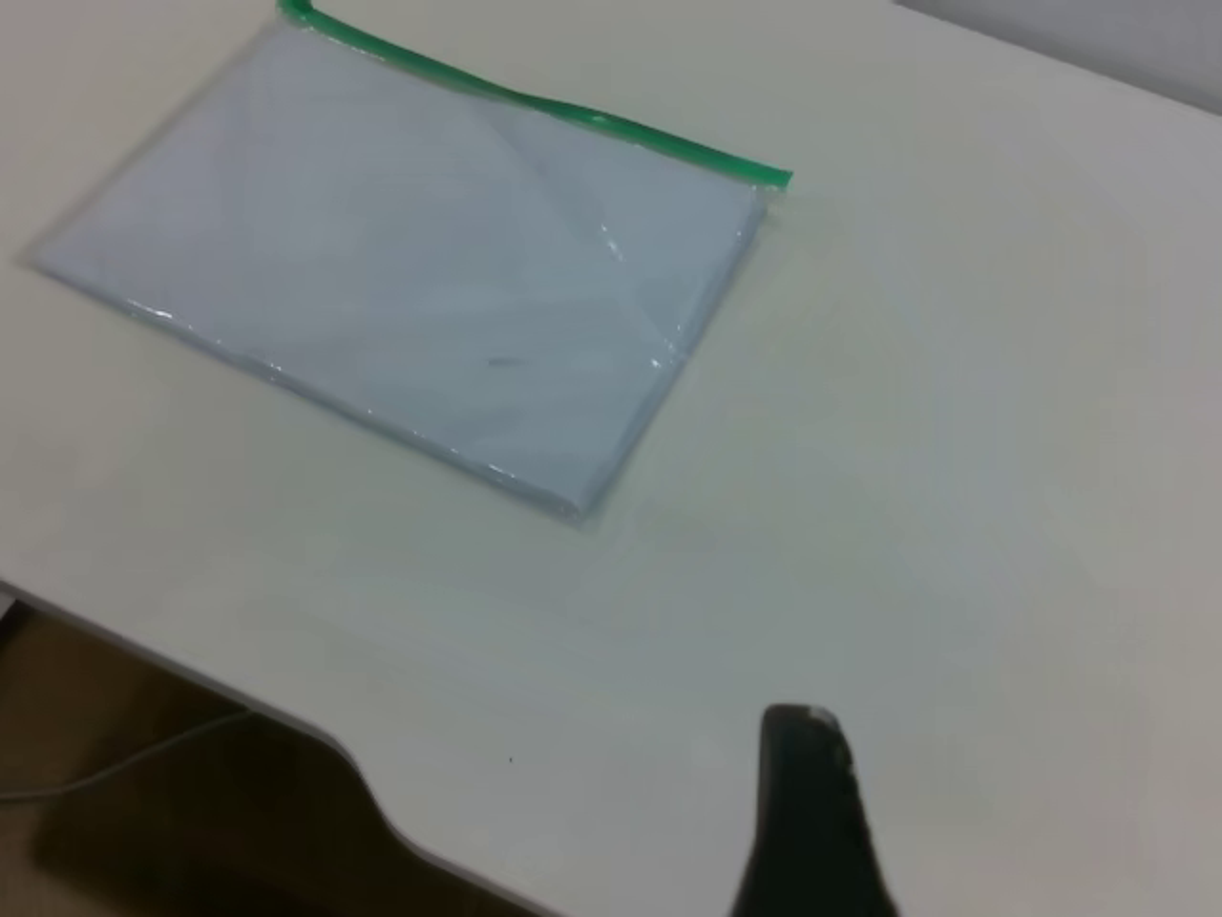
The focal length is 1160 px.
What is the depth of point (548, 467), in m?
0.540
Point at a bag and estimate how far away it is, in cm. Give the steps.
Position in the image: (421, 268)
Edge pixels: (178, 114), (691, 352)
Size in the image = sqrt((691 - 178)^2 + (352 - 114)^2) = 566 px
Real size: about 31.3 cm
Depth = focal length * real size / size in the image = 1160 * 31.3 / 566 = 64.1 cm
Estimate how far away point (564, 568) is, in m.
0.514
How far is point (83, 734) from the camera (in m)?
1.262
